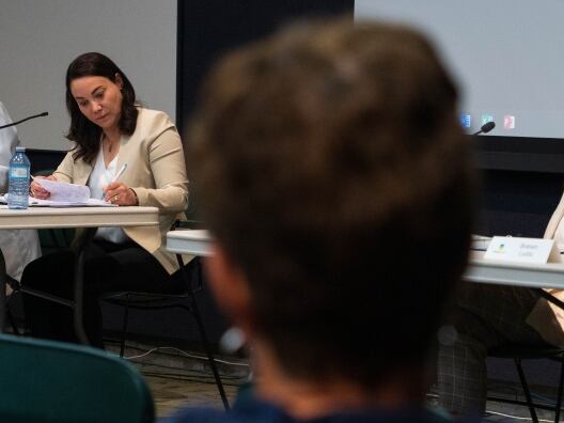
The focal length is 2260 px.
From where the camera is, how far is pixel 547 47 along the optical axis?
8.38m

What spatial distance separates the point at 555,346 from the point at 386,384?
4.72 meters

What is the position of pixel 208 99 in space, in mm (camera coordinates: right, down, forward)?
(-37, -57, 1146)

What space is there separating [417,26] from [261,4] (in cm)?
871

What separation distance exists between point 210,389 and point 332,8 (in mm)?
1676

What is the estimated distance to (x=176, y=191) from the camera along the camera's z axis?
7.60 metres

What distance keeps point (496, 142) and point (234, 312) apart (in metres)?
7.58

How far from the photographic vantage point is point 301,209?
1085mm

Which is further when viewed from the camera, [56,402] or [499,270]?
[499,270]

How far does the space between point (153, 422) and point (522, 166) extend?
6.11 meters

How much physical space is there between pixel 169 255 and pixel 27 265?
0.58 m

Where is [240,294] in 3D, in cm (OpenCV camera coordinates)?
(-2, 4, 118)

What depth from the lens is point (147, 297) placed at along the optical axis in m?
8.11

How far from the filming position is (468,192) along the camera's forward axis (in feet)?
3.72

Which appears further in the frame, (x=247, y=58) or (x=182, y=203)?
(x=182, y=203)

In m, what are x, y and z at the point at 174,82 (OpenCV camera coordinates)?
(-0.49, -0.59, 10.36)

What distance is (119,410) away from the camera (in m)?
2.51

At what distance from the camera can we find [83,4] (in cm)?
1098

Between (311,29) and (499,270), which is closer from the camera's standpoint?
(311,29)

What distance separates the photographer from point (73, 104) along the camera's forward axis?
7.98 m

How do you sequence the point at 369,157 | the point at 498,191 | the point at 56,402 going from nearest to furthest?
the point at 369,157
the point at 56,402
the point at 498,191

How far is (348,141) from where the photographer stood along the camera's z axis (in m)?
1.07

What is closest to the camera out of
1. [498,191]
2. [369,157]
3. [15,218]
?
[369,157]
